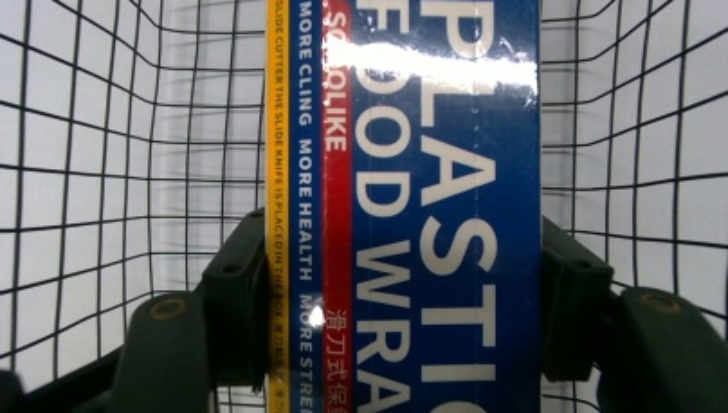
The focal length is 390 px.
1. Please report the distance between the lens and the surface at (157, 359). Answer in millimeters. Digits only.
49
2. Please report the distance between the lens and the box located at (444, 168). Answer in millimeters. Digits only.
62
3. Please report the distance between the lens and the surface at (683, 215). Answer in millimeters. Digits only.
119
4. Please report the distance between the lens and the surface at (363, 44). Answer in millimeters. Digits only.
61
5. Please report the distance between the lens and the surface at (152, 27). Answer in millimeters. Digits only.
141
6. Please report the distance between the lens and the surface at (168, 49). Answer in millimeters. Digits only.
140
